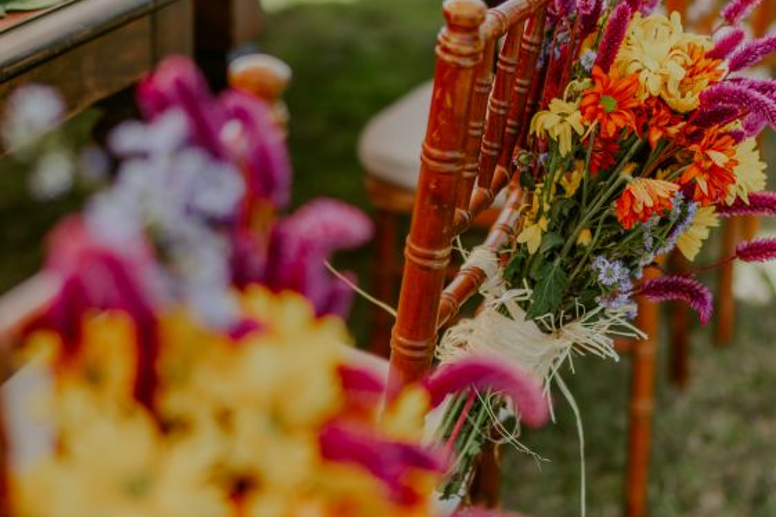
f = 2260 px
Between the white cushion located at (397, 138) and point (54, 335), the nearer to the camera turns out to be point (54, 335).
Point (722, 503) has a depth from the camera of 252cm.
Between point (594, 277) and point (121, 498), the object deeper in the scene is point (594, 277).
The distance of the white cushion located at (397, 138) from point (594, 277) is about 75cm.
